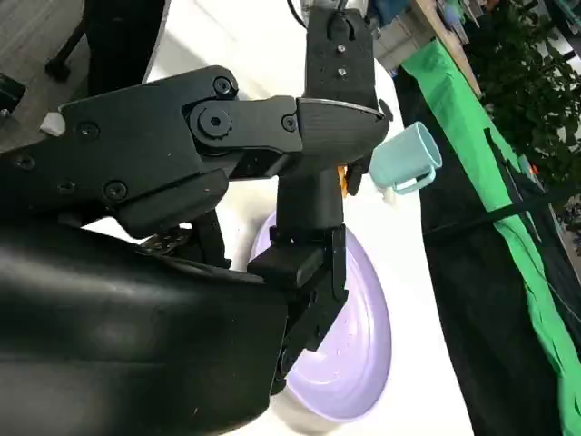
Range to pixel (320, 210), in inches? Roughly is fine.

The depth is 5 in.

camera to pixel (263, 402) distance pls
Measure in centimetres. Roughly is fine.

About 7 cm.

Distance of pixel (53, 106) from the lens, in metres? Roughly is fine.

About 0.79 m from the camera.

